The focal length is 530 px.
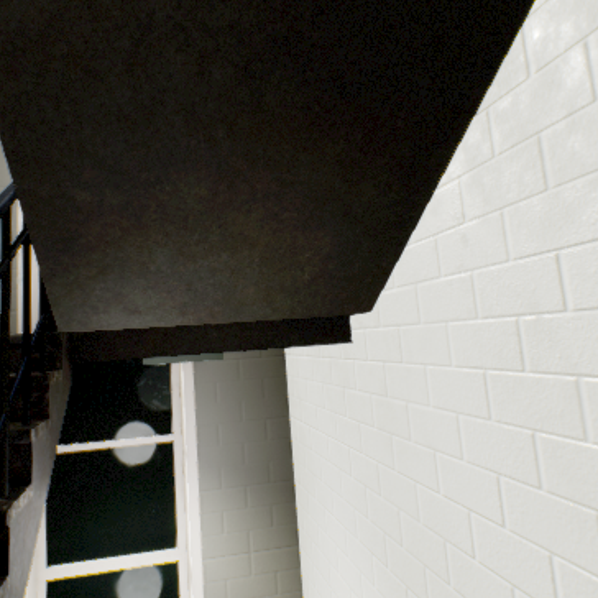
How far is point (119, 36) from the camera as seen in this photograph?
1.28 m

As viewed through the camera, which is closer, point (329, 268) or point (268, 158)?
point (268, 158)

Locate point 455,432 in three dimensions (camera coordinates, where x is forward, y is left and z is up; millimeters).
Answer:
(2041, -570, -485)

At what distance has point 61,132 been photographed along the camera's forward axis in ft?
4.84

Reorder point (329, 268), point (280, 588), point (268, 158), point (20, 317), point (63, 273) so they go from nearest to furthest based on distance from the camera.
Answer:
point (268, 158), point (63, 273), point (329, 268), point (20, 317), point (280, 588)

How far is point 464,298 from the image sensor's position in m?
1.92

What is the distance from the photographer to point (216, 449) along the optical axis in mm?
4306

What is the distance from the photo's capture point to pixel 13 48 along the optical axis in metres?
1.25

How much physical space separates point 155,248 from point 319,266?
72 cm

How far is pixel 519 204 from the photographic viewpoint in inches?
62.9

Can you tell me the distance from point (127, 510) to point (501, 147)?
3936 mm

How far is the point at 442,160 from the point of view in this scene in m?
1.91

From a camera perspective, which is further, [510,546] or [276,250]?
[276,250]

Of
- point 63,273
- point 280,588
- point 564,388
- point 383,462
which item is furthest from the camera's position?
point 280,588

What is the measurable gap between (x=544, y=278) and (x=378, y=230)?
0.77m

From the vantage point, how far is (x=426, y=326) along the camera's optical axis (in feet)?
7.18

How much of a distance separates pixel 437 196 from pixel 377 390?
1094 mm

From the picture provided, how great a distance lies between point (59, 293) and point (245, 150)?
102cm

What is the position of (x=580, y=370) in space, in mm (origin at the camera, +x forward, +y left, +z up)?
(1441, -722, -178)

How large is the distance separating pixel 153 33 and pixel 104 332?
171cm

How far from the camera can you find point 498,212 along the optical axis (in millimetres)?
1695

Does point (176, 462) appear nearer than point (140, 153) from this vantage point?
No

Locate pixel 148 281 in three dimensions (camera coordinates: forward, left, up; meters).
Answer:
(2.15, 0.63, 0.08)
